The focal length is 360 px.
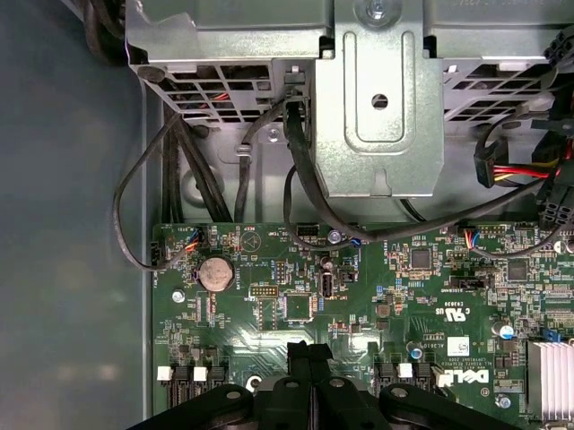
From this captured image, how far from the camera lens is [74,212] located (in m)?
0.145

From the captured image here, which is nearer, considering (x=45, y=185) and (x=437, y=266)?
(x=45, y=185)

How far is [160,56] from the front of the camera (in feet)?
0.448

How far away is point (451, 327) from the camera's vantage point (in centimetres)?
21.2

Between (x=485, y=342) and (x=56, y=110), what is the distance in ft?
0.820

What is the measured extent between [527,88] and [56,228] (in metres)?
0.215

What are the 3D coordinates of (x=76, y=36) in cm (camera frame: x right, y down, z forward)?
(-8.7, -7.6, 14.6)

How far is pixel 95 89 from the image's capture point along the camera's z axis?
160mm

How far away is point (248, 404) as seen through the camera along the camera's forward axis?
102 mm

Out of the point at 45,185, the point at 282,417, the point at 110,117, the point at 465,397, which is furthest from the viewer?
the point at 465,397

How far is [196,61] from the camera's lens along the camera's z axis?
138 millimetres

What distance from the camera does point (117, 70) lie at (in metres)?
0.180

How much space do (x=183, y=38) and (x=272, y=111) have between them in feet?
0.209

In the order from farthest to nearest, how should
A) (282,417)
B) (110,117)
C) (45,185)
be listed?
(110,117), (45,185), (282,417)

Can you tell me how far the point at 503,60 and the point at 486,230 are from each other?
109 mm

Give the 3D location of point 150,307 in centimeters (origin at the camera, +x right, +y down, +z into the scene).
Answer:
(-8.3, 5.4, 21.5)

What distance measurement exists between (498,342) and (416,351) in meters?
0.052

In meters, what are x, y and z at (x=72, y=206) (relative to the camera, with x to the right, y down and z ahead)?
(-0.087, -0.005, 0.143)

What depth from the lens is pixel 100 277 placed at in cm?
16.4

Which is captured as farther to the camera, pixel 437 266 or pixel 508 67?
pixel 437 266

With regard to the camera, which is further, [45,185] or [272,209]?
[272,209]

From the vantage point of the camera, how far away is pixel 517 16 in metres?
0.133
